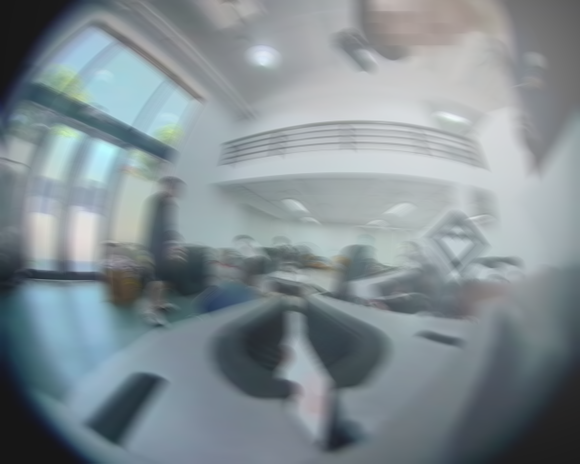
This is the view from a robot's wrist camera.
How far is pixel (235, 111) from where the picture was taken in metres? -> 3.11 meters
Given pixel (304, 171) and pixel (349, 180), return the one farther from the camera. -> pixel (349, 180)
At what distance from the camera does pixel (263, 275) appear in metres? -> 4.71 meters
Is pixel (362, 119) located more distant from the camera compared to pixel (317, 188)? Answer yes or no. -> no
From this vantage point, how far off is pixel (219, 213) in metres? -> 3.32 meters
